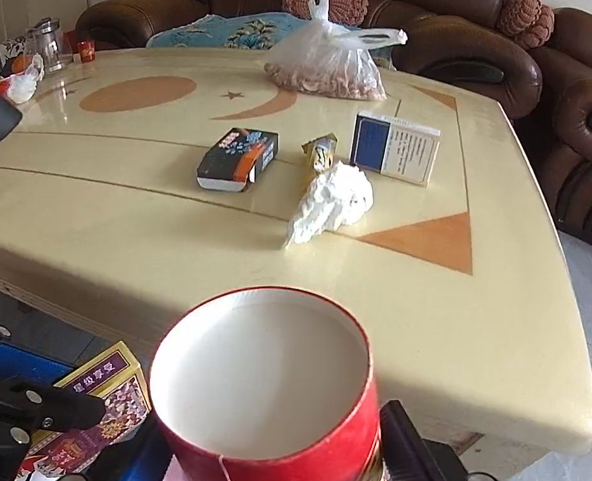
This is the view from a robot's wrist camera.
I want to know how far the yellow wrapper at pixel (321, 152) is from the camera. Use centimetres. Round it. About 37 centimetres.
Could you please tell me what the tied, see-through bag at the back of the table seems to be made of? It seems to be made of thin, clear plastic.
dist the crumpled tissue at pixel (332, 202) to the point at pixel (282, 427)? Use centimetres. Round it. About 23 centimetres.
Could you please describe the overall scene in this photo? The photo shows a living room with a glossy table that has a few small items scattered on top, and dark brown sofas behind it. A red container with a white inside is in the foreground, close to the camera.
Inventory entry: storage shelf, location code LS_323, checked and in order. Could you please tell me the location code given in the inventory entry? LS_323
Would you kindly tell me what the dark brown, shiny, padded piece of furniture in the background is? A sofa
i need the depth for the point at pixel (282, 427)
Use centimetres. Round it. About 7 centimetres.
